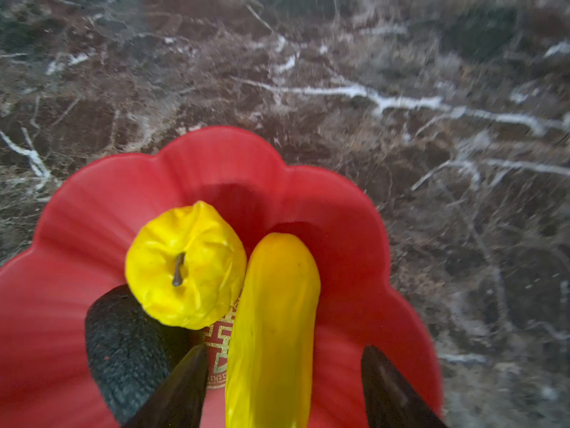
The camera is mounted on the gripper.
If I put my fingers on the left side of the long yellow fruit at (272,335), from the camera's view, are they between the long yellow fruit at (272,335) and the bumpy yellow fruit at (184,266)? yes
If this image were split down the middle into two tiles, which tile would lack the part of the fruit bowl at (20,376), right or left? right
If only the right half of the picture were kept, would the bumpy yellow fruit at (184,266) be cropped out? yes
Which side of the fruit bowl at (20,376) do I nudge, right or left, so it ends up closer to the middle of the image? left
